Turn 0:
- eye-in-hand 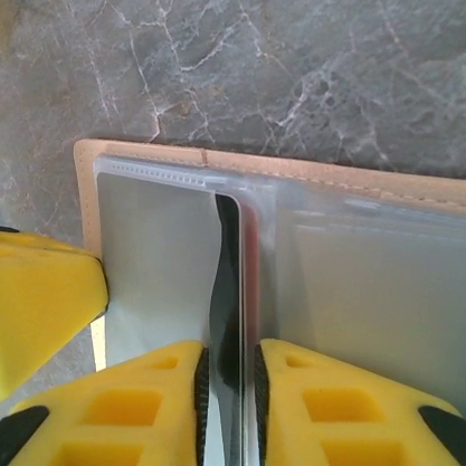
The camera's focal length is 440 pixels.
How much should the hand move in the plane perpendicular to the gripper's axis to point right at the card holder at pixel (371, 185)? Right: 0.023 m, then up: 0.042 m.
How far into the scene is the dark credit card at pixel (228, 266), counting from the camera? 0.095 m.
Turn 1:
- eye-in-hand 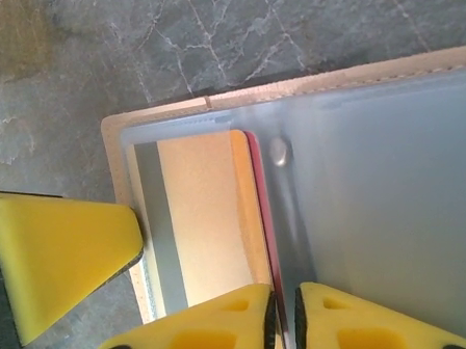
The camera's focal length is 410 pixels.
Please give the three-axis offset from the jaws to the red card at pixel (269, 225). Left: 0.004 m, then up: 0.017 m, then forward: 0.005 m.
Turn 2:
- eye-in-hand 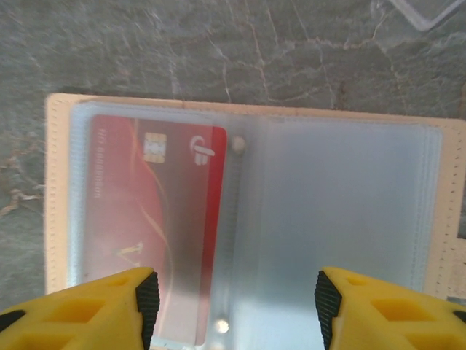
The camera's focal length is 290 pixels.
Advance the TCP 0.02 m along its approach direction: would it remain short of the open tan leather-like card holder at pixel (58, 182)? Yep.
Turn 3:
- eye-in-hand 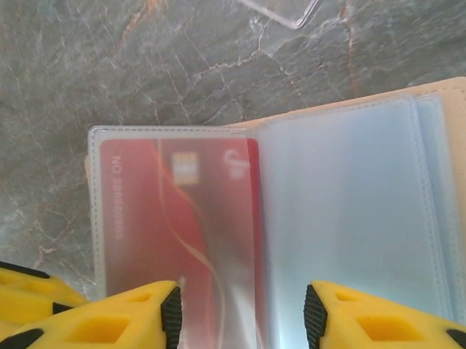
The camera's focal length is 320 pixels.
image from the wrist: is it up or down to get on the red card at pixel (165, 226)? Up.
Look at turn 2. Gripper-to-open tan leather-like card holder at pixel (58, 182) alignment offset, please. Left: 0.077 m, then up: 0.015 m.
